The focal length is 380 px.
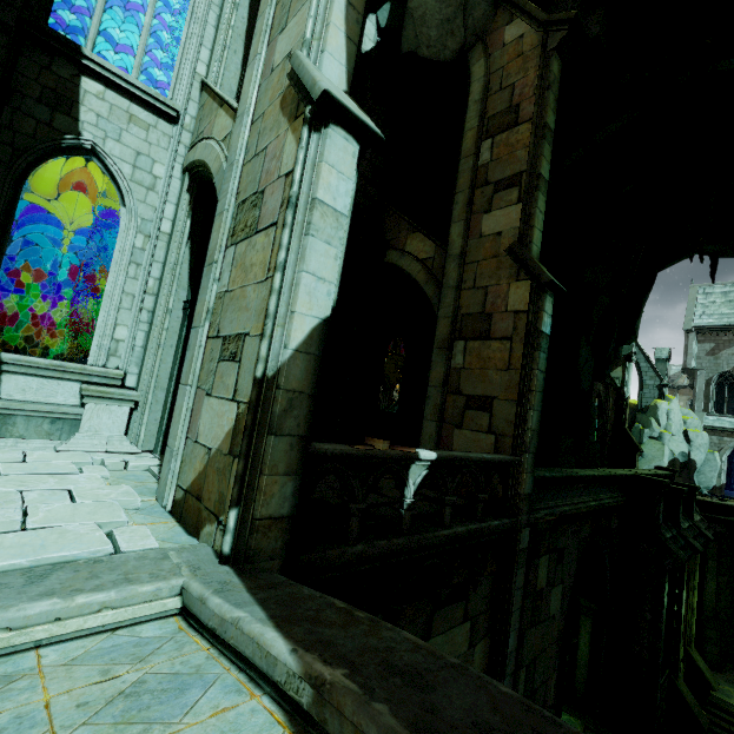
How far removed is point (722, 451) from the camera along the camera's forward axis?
34.7 meters

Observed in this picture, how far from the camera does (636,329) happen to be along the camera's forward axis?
1795 centimetres

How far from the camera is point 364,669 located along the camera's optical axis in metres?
2.02

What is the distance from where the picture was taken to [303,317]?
4016mm

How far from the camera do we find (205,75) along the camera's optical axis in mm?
8961

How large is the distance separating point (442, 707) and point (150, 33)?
62.9 feet

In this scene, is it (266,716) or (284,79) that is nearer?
(266,716)

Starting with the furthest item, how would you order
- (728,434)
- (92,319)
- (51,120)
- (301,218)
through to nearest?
(728,434) > (92,319) > (51,120) > (301,218)

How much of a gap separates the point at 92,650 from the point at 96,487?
2.98 meters

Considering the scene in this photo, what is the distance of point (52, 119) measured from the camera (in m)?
7.27

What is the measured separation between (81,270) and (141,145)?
328 inches

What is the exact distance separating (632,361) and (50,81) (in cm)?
3262

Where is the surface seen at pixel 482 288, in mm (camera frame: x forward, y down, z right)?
(9041, -1898, 2775)

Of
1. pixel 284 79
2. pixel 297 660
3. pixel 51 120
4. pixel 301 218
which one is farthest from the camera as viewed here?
pixel 51 120

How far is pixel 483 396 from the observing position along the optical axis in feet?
27.9

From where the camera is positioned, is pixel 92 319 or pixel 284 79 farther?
pixel 92 319

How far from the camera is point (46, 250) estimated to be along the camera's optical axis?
1348 centimetres

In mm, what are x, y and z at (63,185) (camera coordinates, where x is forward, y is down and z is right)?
(13715, -6592, -11043)

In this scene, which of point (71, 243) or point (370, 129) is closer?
point (370, 129)

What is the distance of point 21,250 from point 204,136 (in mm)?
10059

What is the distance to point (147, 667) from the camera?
8.36 ft

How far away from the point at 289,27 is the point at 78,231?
13032 millimetres

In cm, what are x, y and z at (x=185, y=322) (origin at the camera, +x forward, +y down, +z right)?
(812, -96, -390)
